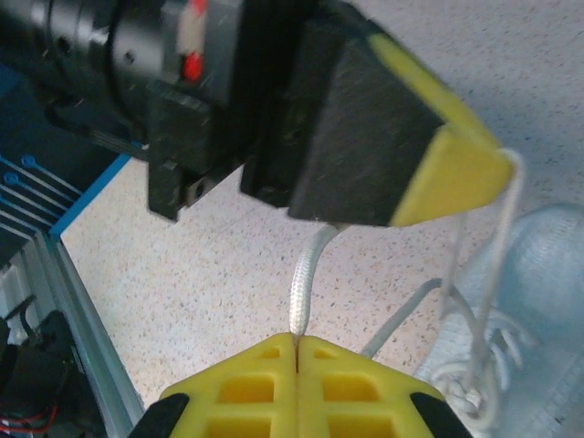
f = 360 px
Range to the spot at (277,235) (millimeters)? 367 millimeters
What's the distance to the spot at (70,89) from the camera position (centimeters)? 13.0 centimeters
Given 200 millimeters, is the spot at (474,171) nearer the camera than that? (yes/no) yes
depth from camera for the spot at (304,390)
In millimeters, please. 65 millimeters
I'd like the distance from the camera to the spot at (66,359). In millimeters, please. 394 millimeters
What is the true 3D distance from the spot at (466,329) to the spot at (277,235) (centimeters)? 20.1 centimeters
